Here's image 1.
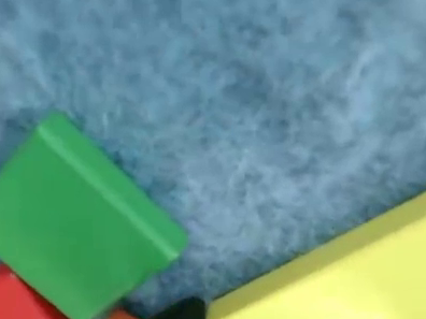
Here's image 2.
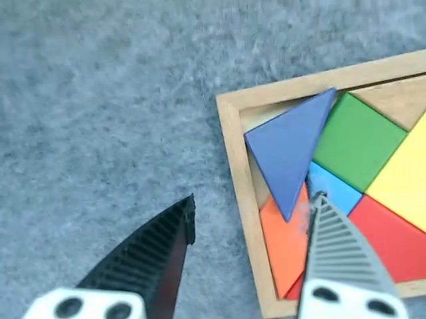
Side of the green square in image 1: left.
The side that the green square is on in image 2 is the right.
